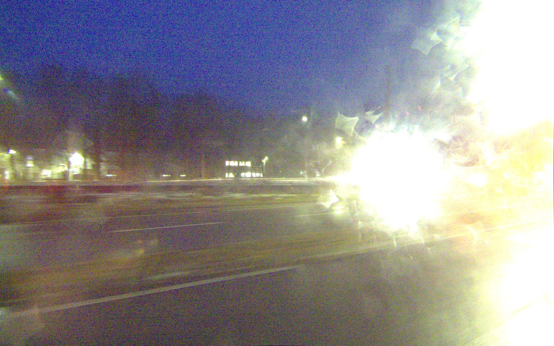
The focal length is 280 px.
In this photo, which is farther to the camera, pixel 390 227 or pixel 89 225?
pixel 89 225

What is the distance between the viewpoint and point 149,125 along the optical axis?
43225mm

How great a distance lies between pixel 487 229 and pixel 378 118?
3654cm

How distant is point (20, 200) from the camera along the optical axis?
35.3 ft

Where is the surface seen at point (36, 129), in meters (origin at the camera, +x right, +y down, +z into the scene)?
(-32.06, -5.79, 37.53)

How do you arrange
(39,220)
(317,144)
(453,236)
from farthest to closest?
(317,144) > (39,220) > (453,236)

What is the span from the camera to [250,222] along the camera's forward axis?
8724mm

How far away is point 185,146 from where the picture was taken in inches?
1979

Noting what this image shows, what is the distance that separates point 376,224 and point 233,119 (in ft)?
179

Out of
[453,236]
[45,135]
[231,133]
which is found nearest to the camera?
[453,236]

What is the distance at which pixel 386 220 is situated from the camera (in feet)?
29.2

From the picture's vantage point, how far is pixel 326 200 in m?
16.1

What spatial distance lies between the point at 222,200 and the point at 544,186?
4604 cm

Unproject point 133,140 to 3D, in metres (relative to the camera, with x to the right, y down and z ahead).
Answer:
(-22.94, -5.29, 44.85)

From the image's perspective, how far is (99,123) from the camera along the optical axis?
153 ft

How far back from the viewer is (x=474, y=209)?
1121 cm

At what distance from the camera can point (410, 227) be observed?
7585 millimetres

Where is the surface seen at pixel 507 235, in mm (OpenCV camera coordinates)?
(5620, 1435, 6988)

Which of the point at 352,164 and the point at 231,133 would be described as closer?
the point at 231,133

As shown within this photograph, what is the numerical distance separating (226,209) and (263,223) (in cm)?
450

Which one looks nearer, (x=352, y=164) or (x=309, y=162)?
(x=309, y=162)

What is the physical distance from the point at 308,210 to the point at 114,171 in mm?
36921

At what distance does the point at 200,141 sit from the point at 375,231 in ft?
151
